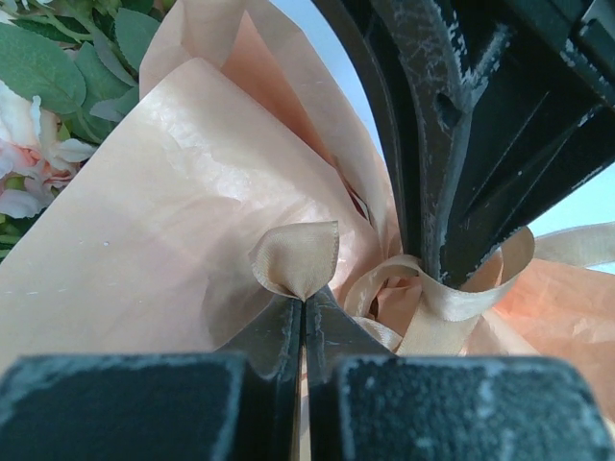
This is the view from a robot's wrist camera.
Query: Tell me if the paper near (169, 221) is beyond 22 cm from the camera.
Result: No
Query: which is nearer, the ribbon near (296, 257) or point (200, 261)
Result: The ribbon near (296, 257)
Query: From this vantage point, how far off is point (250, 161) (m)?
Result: 0.139 m
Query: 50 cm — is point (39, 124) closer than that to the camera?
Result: Yes
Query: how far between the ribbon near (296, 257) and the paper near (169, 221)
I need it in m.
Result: 0.051 m
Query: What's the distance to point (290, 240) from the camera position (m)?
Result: 0.106 m
